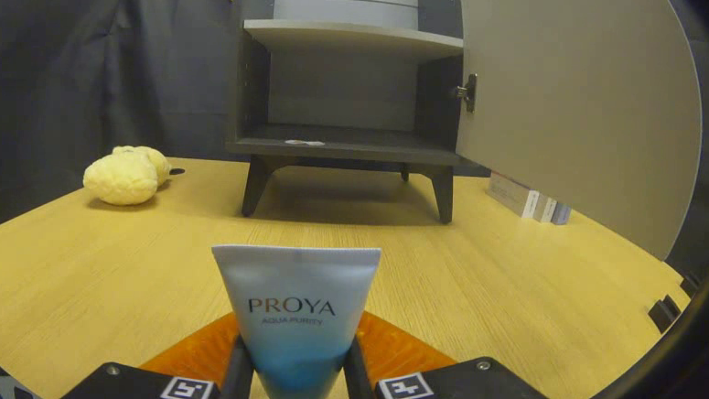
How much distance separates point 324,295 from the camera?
9.1 centimetres

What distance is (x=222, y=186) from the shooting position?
55.6 centimetres

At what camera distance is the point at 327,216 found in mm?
465

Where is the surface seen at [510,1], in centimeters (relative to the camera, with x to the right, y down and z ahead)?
(19.5, -24.7, 23.3)

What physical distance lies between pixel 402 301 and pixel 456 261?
128 mm

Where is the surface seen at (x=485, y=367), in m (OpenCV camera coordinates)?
(0.046, 0.063, 0.076)

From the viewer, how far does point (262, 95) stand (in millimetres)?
502

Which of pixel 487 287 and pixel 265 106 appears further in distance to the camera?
pixel 265 106

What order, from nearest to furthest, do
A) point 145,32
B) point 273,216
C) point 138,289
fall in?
point 138,289 → point 273,216 → point 145,32

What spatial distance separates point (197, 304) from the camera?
8.61 inches

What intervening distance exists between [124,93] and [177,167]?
0.427 meters

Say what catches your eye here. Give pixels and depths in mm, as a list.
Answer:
- pale yellow lumpy sponge [125,176]: 364 mm
- dark cabinet [349,38]: 384 mm
- light wooden table [75,276]: 194 mm
- blue-and-white tube [296,322]: 93 mm

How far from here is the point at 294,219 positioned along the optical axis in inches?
17.31

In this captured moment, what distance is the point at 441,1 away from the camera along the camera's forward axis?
435mm

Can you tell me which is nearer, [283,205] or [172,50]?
[283,205]

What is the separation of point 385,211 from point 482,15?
0.390 metres

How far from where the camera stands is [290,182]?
62.4 centimetres

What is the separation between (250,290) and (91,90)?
103.3cm
